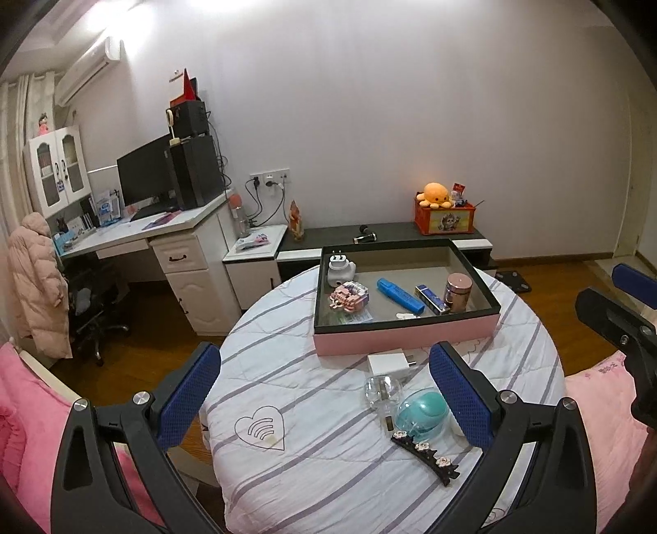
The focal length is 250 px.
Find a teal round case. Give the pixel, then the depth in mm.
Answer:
(423,413), 231 mm

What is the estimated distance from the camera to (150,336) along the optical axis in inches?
56.19

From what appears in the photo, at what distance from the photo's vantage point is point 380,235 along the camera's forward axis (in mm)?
1354

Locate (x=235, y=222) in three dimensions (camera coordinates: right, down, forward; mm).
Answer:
(-515, -283, 1423)

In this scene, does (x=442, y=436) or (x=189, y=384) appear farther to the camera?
(x=442, y=436)

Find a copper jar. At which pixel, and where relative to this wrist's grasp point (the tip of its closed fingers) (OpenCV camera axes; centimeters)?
(457, 293), offset (21.4, 0.1, 23.0)

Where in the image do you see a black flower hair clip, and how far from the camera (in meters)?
[425,452], 0.195 meters

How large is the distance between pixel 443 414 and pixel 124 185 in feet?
6.416

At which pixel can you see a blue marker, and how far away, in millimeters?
[400, 295], 421 millimeters

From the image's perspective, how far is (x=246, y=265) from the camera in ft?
4.205

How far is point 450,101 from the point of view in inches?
42.57

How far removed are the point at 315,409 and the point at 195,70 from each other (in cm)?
174.5

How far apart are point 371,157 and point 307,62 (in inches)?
26.46

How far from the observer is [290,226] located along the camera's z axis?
1.535 meters

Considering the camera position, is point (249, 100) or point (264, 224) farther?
point (264, 224)

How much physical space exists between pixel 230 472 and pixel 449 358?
0.274 m

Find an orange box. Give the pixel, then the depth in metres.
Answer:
(446,214), 1.241 metres

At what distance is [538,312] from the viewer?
1.149 m

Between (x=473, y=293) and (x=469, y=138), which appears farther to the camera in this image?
(x=469, y=138)

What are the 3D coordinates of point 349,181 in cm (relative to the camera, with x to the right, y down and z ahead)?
(15.7, -51.3, 140.2)

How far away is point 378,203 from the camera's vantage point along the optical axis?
1.457 meters

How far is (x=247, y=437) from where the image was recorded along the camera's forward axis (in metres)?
0.245

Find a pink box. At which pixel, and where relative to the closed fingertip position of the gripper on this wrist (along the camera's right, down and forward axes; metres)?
(405, 339), offset (0.115, 0.061, 0.200)
